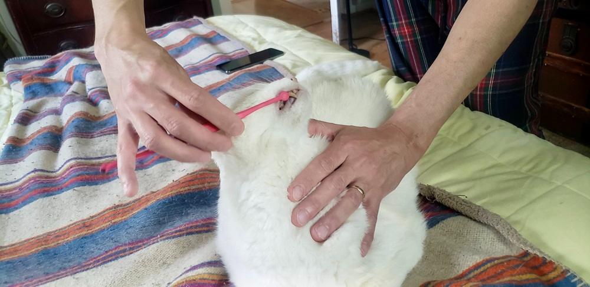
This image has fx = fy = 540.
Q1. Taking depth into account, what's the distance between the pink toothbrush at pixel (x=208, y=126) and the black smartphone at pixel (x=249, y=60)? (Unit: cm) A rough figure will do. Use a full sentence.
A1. Between the pink toothbrush at pixel (x=208, y=126) and the black smartphone at pixel (x=249, y=60), the distance is 60cm.

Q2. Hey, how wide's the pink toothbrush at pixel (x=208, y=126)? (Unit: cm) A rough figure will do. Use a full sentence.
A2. The span of the pink toothbrush at pixel (x=208, y=126) from edge to edge is 1cm.

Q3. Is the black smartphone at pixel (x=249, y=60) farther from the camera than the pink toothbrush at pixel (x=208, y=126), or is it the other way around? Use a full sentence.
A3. Between the pink toothbrush at pixel (x=208, y=126) and the black smartphone at pixel (x=249, y=60), the one that lies farther from the camera is the black smartphone.

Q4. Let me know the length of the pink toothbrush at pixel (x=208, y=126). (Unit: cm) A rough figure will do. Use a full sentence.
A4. The longest measurement of the pink toothbrush at pixel (x=208, y=126) is around 18cm.

